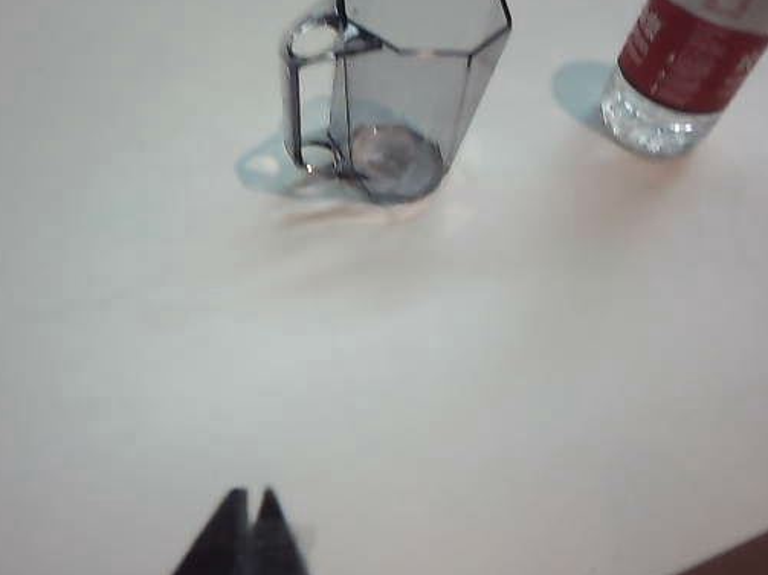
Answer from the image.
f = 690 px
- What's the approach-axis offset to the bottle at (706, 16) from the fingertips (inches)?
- 11.5 inches
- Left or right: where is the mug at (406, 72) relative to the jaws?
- right
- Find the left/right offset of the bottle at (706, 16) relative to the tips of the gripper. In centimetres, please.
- right by 19.8 centimetres
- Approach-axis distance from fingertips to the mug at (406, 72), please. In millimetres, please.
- 238 millimetres
